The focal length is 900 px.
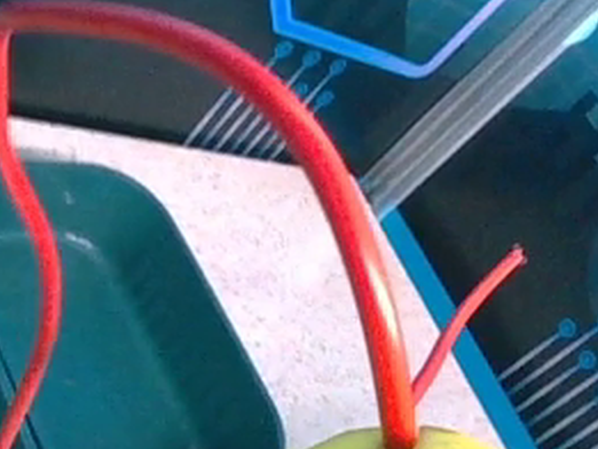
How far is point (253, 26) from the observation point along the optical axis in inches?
29.09

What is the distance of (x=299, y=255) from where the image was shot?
0.825 m

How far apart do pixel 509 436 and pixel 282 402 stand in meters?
0.306

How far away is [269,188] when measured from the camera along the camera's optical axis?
2.836ft

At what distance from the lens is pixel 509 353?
36.29 inches

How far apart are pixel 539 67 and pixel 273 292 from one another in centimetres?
37.6

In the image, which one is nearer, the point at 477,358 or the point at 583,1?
the point at 583,1

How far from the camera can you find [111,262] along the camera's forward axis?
0.649 metres

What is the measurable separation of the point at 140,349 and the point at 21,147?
0.183m

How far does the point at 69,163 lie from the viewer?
23.64 inches

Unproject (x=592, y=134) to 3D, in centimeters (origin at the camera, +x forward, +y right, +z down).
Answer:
(87.1, 29.5, -9.1)

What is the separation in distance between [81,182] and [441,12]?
1.285 ft

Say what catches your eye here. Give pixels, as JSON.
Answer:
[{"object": "red cable", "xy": [321, 147]}]

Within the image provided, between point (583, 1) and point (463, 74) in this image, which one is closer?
point (583, 1)

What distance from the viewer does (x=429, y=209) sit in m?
1.004

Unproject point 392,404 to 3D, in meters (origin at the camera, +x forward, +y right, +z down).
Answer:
(0.086, 0.009, 0.017)

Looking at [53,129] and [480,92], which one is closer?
[53,129]

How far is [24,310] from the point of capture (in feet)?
1.916
